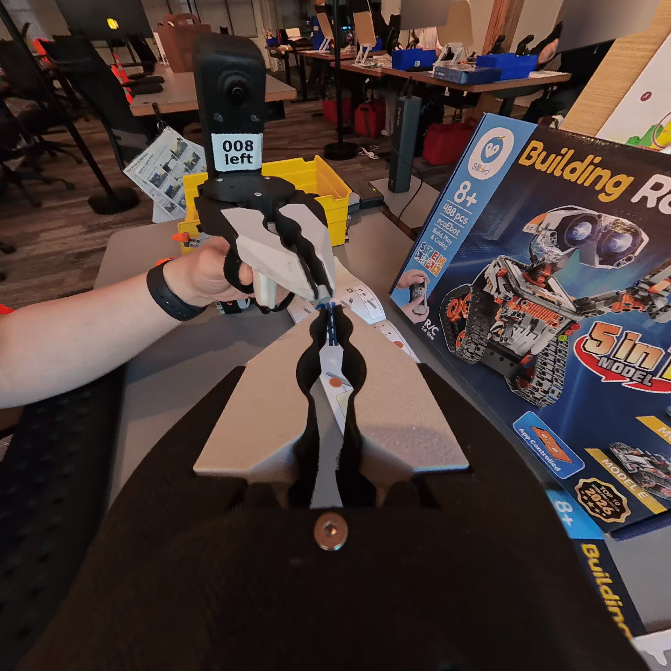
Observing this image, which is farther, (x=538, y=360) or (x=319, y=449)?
(x=319, y=449)

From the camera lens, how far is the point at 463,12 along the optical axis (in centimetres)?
175.7

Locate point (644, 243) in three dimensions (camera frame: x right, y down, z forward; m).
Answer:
(0.209, -0.062, 0.190)

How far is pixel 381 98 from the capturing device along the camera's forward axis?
3.292 metres

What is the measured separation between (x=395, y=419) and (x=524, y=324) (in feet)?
0.782

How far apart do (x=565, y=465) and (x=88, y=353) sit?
0.466 m

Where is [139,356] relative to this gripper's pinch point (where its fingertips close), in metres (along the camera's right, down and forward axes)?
(-0.265, 0.042, 0.230)

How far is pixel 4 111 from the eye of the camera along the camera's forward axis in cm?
232.8

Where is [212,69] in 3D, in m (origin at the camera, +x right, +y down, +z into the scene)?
(-0.077, -0.167, 0.176)

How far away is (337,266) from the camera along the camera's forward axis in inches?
19.62

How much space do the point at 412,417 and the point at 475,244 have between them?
0.276 m

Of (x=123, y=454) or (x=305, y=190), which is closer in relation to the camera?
(x=123, y=454)

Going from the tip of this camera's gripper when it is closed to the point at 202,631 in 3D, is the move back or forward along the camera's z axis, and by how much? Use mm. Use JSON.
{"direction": "back", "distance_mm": 113}

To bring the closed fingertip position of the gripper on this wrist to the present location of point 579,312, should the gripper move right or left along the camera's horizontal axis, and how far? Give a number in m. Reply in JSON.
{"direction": "right", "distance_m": 0.193}

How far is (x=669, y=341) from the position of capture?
18.2cm

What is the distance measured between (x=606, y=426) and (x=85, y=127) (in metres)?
6.637

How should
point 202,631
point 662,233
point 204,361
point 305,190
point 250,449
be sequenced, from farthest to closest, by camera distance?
1. point 305,190
2. point 204,361
3. point 662,233
4. point 250,449
5. point 202,631

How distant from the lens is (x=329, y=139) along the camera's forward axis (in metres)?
3.529

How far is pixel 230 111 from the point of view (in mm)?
199

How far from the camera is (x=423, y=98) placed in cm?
215.4

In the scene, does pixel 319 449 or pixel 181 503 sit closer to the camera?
pixel 181 503

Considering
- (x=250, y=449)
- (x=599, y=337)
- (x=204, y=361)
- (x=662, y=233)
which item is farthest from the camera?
(x=204, y=361)

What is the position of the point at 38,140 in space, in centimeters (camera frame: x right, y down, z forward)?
(-327.2, -215.0, 310.6)

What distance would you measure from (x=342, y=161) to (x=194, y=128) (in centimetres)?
231.7

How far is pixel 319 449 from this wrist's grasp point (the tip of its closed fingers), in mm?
188

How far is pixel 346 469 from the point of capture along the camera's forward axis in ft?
0.895

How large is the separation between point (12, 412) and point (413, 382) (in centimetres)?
58.8
